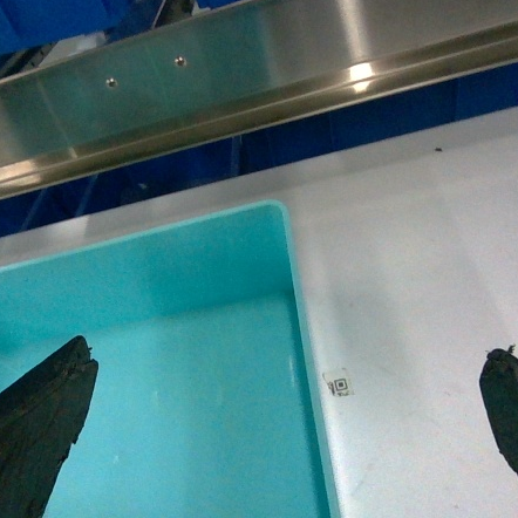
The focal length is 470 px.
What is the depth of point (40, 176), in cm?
43.1
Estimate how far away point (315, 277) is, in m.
0.382
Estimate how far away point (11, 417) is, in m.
0.073
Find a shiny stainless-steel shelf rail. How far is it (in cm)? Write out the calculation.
Location: (220, 66)
Edge pixels: (213, 12), (244, 130)
Size in pixels = sqrt((244 - 213)^2 + (130 - 12)^2) = 122 px
Actual size: about 9.5 cm
Distance from the camera = focal length * actual size / size in pixels = 470 * 9.5 / 122 = 36.6 cm
